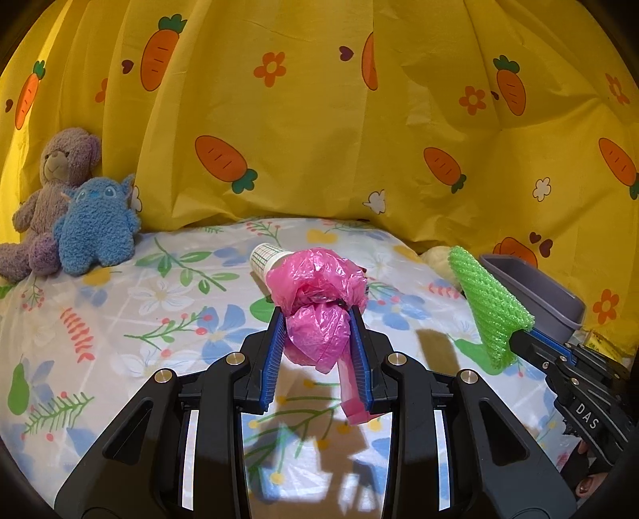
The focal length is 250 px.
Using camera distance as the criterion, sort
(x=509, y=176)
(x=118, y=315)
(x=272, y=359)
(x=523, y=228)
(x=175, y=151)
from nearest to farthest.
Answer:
(x=272, y=359), (x=118, y=315), (x=175, y=151), (x=523, y=228), (x=509, y=176)

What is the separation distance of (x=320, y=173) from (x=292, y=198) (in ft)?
0.28

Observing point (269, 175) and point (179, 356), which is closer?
point (179, 356)

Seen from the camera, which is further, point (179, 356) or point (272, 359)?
point (179, 356)

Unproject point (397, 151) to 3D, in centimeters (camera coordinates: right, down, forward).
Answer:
(19.2, -24.4, 51.8)

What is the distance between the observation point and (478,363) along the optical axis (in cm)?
23.4

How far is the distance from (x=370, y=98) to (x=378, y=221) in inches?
11.16

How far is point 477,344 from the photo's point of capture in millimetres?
264

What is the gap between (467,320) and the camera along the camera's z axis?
1.015ft

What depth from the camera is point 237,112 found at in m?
0.42

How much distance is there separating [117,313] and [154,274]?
0.332ft

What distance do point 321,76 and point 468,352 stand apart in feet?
1.65

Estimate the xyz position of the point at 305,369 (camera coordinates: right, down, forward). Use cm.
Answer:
(-1.1, 11.5, 22.4)

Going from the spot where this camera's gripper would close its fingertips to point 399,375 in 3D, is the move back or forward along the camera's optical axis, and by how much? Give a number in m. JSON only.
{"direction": "back", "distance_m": 0.063}

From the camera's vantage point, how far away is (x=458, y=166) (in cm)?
55.8

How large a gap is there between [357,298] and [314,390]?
139 millimetres

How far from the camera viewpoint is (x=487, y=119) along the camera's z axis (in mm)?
466

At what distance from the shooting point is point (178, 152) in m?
0.37

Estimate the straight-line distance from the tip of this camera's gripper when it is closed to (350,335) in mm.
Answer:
34

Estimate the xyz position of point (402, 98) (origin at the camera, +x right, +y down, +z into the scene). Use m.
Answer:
(0.210, -0.380, 0.477)

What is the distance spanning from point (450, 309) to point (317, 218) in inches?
13.44

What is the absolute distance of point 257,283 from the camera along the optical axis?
351 millimetres

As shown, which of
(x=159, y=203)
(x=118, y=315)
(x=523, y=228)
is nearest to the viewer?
(x=118, y=315)

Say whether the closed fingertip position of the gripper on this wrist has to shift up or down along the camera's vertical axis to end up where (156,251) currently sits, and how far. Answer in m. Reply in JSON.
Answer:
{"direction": "up", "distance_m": 0.040}

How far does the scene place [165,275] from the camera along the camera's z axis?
1.087 ft

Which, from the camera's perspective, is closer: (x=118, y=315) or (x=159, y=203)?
(x=118, y=315)

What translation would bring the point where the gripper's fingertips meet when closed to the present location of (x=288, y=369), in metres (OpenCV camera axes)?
(-0.028, 0.080, 0.091)
